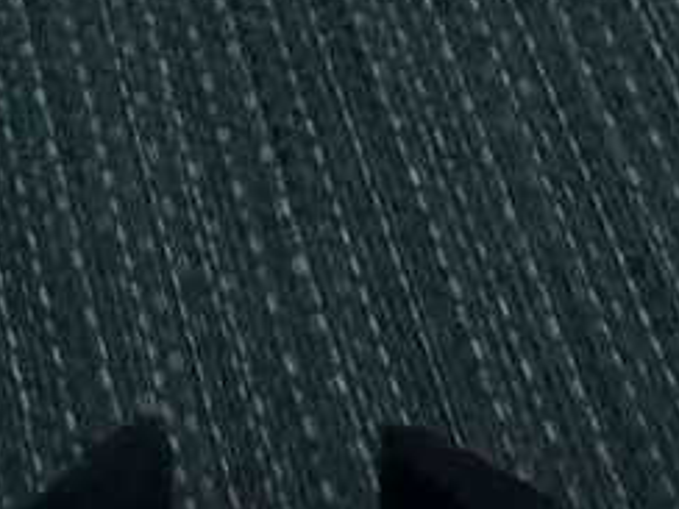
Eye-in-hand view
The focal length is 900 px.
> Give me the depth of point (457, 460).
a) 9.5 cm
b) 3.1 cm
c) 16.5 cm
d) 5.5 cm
a
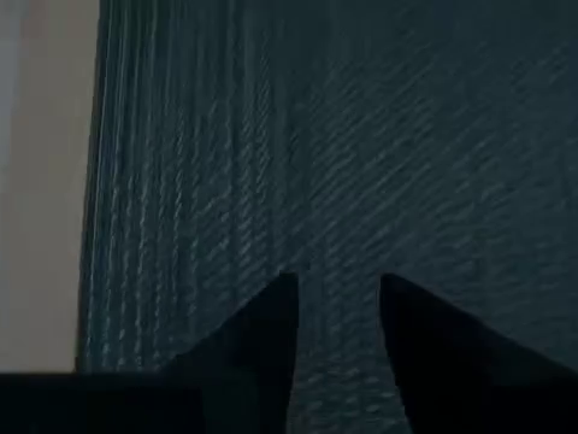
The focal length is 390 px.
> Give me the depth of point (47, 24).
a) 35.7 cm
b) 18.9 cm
b
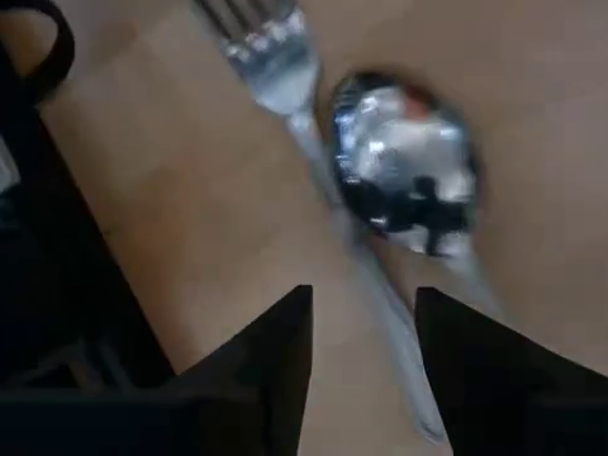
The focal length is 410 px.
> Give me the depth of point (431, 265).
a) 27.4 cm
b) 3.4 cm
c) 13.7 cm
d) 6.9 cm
c
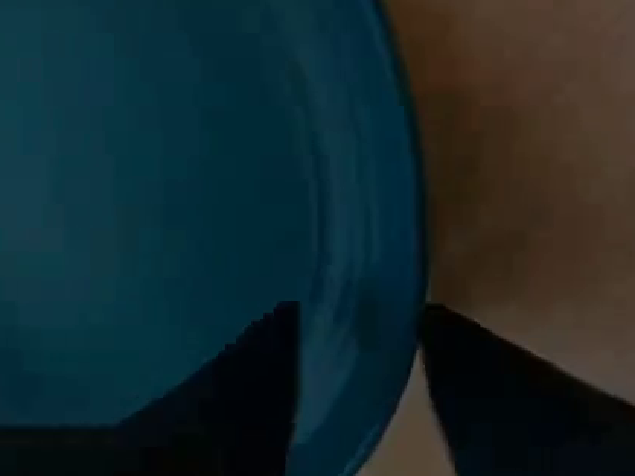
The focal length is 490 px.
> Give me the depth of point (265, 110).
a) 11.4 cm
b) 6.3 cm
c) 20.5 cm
a
